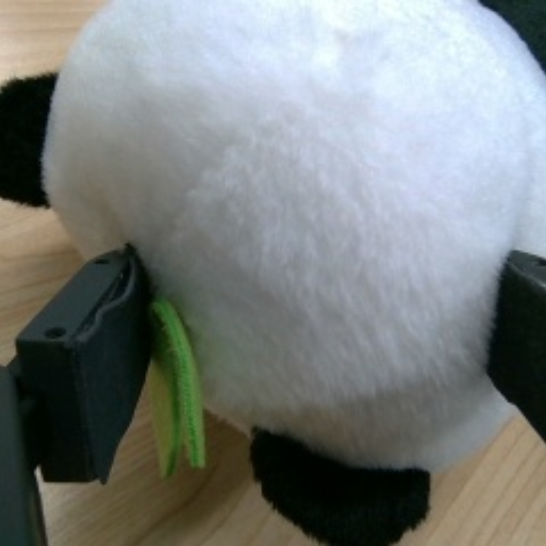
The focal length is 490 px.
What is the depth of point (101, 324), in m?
0.075
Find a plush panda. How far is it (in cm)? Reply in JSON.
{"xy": [321, 149], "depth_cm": 9.0}
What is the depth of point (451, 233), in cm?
8.7
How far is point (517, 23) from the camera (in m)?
0.110
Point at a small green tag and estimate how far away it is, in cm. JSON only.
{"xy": [174, 394], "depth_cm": 9.2}
